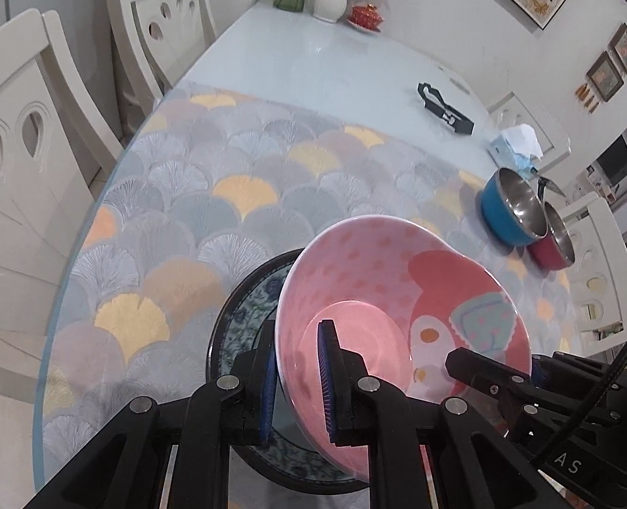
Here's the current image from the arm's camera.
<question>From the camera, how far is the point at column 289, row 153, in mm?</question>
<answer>Approximately 286 millimeters.</answer>
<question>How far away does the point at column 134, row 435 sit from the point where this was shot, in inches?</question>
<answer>Approximately 2.0 inches.</answer>
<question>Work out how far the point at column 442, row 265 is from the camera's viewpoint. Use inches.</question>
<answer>Approximately 6.5 inches.</answer>
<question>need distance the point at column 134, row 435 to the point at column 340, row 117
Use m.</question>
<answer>Approximately 0.406 meters.</answer>
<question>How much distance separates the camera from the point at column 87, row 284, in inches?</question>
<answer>Approximately 6.2 inches.</answer>
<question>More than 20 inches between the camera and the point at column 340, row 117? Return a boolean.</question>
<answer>False</answer>
